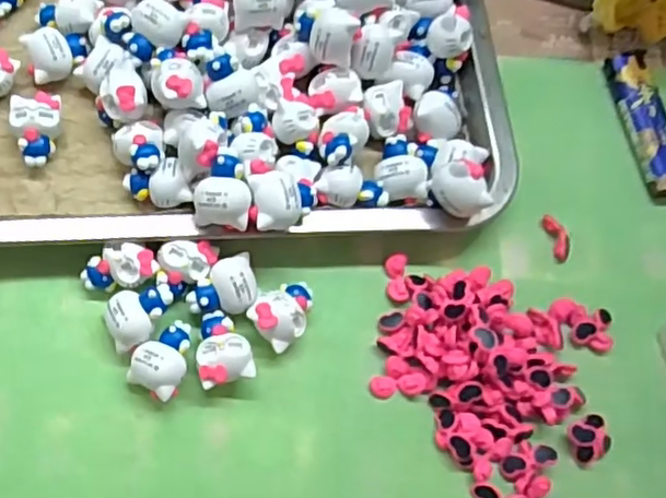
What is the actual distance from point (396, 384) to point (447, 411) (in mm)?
24

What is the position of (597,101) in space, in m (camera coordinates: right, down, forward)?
(0.133, -0.077, 0.402)

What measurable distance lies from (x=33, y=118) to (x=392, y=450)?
0.227m

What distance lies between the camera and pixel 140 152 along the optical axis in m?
0.302

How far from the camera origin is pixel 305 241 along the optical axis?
0.335m

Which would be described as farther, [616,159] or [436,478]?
[616,159]

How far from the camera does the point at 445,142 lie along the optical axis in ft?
1.149

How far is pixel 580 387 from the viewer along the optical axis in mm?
343

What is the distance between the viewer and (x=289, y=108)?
326 millimetres

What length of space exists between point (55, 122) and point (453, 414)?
23.0cm

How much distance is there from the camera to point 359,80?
0.349 metres

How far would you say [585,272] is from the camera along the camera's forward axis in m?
0.365

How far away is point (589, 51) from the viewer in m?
0.419

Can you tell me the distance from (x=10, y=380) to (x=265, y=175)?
148 millimetres

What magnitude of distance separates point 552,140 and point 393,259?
0.358ft

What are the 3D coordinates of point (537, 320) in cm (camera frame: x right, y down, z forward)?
(9.2, 3.6, 34.6)

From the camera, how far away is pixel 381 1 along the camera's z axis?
35.3cm

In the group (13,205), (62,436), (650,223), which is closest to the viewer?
(62,436)

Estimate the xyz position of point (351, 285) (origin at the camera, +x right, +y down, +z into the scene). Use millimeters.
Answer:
(6, 19, 332)

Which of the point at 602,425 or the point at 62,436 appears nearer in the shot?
the point at 62,436

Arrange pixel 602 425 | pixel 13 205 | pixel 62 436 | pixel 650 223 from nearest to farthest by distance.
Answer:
1. pixel 62 436
2. pixel 13 205
3. pixel 602 425
4. pixel 650 223

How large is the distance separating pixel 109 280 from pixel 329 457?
5.02 inches

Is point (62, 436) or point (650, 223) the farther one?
point (650, 223)
